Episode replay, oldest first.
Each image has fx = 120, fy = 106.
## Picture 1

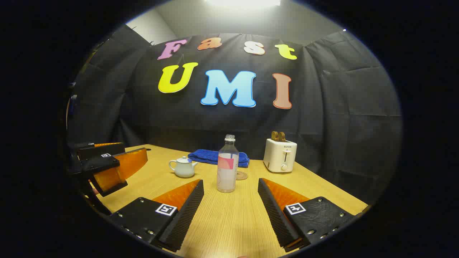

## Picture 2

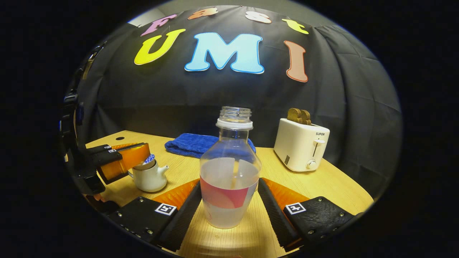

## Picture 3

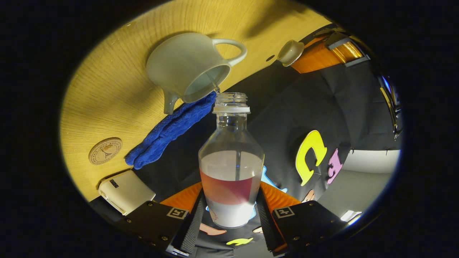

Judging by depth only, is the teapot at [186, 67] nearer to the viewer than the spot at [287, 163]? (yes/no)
Yes

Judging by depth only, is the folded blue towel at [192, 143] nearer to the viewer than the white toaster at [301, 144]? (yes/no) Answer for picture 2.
No

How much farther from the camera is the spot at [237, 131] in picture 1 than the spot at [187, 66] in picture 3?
63.8 cm

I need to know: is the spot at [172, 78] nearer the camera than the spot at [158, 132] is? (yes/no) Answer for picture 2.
Yes

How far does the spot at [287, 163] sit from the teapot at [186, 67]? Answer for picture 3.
54.6 cm

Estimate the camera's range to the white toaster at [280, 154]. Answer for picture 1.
46.3 cm

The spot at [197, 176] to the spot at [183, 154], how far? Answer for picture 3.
11.0 cm

